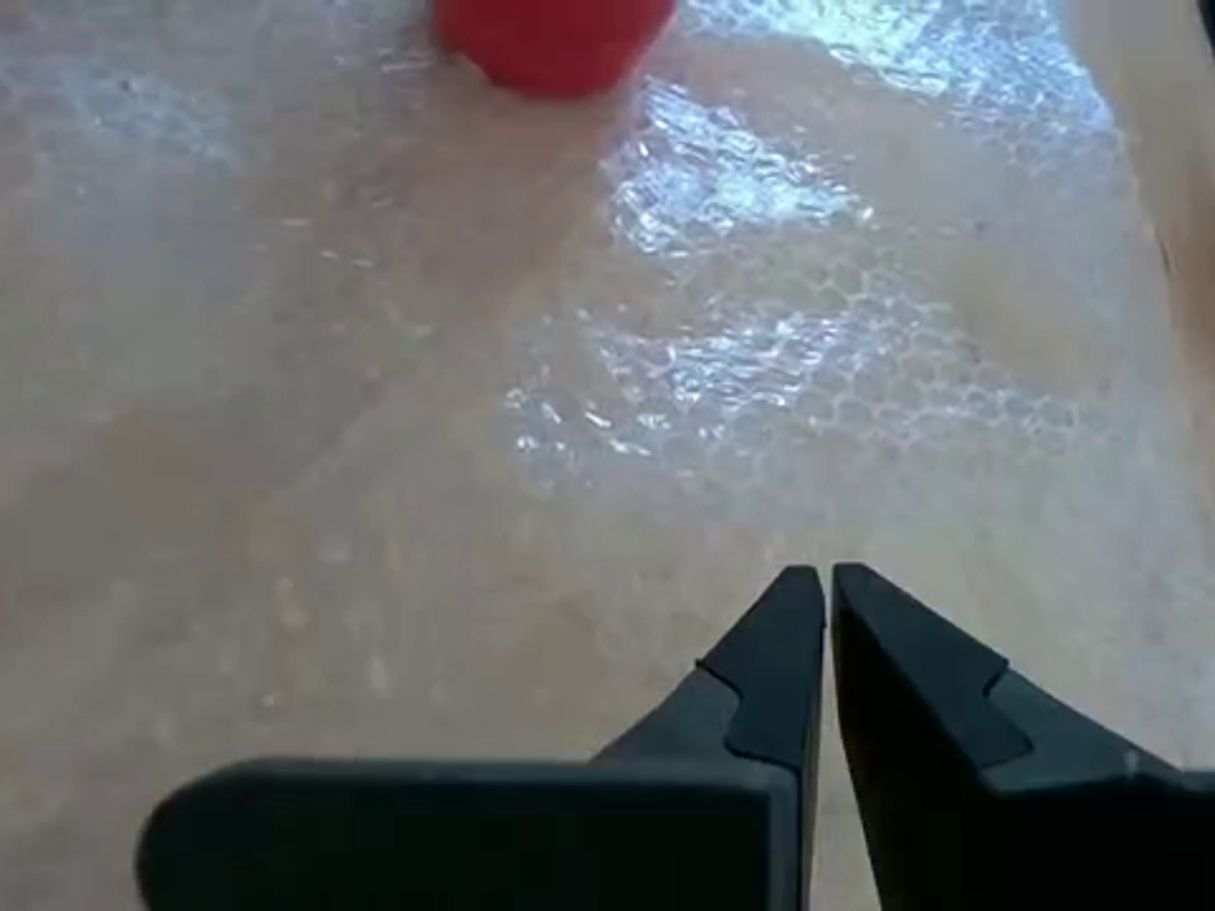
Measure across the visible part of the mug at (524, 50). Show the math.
Real size ≈ 5.7 cm
Edge pixels: (449, 50), (646, 50)
Size in the image = 646 - 449 = 197 px
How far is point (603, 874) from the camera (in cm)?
3.6
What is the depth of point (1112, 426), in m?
0.239
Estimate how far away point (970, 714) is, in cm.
6.6
